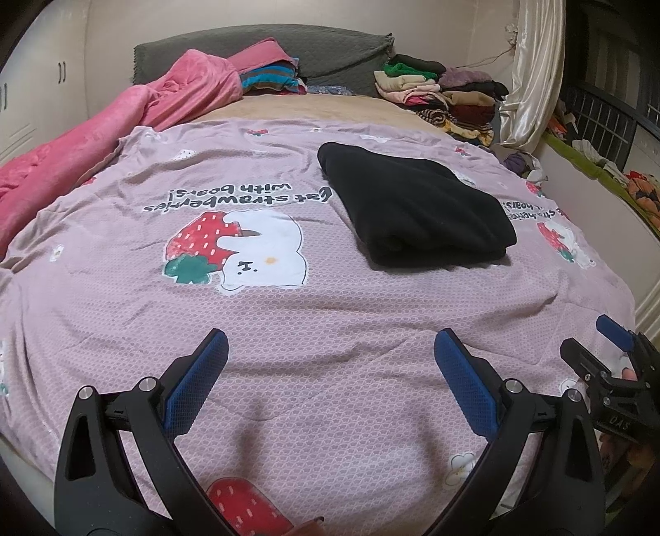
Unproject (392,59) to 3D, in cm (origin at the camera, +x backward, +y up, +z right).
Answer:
(-139.5, 150.0, 46.4)

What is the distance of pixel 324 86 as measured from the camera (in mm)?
1614

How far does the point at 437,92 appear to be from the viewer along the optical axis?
53.67 inches

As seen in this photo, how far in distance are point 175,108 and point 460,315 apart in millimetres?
1066

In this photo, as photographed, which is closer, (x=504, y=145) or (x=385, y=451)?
(x=385, y=451)

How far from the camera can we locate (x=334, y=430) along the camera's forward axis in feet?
0.43

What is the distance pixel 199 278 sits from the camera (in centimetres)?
20.8

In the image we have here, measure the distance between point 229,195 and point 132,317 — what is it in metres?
0.21

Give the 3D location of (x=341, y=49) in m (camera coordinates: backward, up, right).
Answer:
(-1.483, 1.690, 0.095)

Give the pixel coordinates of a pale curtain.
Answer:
(532, 69)

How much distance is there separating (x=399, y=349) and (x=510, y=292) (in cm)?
16.0

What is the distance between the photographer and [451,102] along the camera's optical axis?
4.533ft

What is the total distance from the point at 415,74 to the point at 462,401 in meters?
1.92

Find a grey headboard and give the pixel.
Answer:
[288,45]

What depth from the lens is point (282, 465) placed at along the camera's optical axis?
0.364ft

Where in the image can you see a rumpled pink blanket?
[103,120]

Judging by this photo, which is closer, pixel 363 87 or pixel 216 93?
pixel 216 93

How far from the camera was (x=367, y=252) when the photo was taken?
0.26 m

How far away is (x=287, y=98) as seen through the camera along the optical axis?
121.9 centimetres

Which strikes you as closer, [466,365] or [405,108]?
[466,365]
